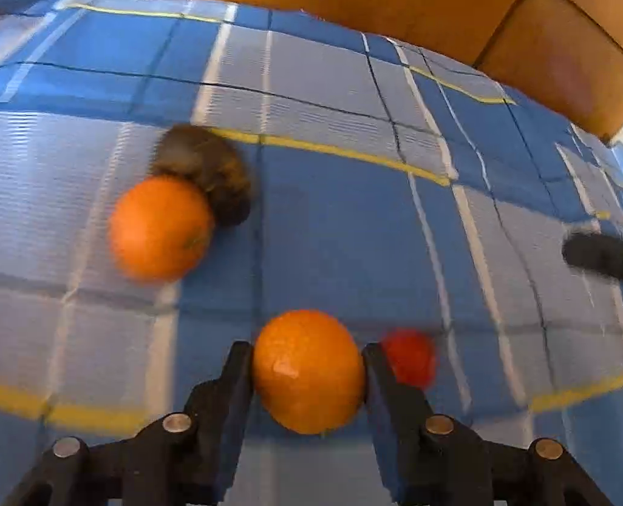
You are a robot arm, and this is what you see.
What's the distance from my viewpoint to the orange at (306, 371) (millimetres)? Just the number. 100
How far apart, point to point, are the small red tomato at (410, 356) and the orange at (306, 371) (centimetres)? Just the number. 5.6
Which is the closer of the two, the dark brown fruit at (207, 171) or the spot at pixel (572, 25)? dark brown fruit at (207, 171)
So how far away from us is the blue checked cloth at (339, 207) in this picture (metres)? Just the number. 0.196
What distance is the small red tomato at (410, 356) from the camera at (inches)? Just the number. 5.4
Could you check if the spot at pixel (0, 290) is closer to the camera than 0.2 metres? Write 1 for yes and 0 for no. 1
